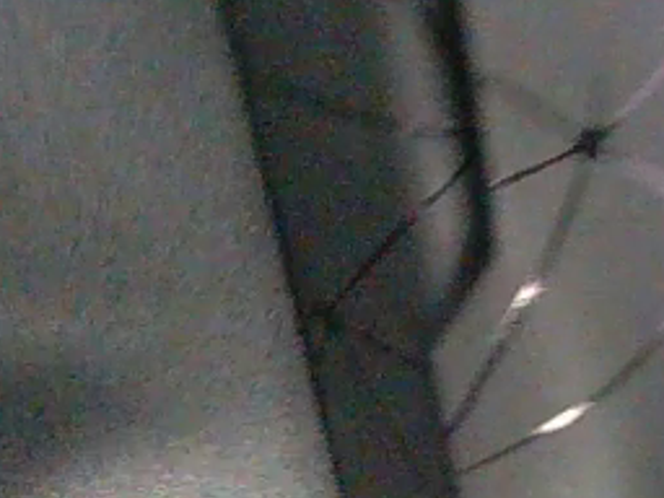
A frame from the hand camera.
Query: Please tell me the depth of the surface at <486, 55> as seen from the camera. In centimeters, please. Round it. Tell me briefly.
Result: Maybe 10 cm.
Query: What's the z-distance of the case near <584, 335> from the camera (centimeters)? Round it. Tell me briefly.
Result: About 11 cm.
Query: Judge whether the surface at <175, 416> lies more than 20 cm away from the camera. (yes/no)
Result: no
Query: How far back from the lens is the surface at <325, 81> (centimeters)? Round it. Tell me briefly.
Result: 11 cm, roughly.
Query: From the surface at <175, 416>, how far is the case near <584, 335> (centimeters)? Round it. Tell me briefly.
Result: Approximately 5 cm.
